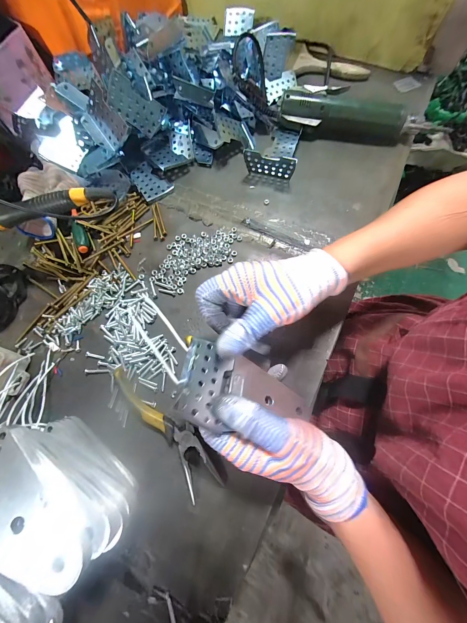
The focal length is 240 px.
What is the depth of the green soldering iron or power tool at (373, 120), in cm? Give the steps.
Edges: (279, 110), (448, 129)
True span across the line of sight ≈ 25.9 cm
Span in the image = √((448 - 279)² + (129 - 110)²) = 170 px
Depth = focal length · true span / span in the image = 240 · 25.9 / 170 = 36.6 cm
